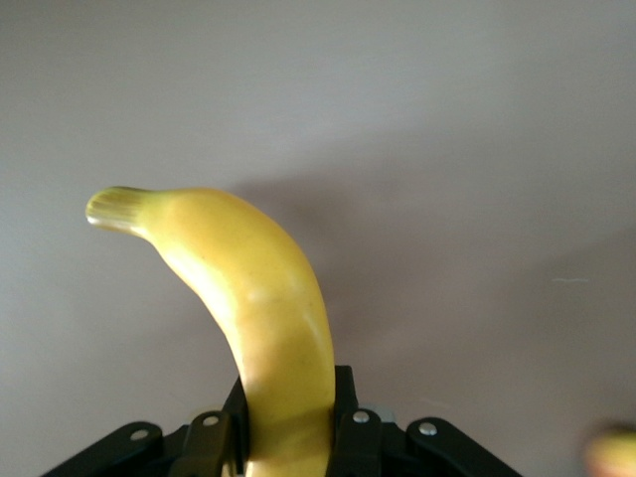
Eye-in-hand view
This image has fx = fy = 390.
What's the depth of point [25, 301] in this frame in inches?
11.9 in

What's the depth of point [351, 320] in this frame in inches?
12.1 in

What's the depth of point [337, 181] in this frame in inches?
11.1 in

What's the depth of the banana at [258, 317] in this frame in inches?
5.2 in

What's the depth of point [347, 152] in this frame in inches?
10.9 in

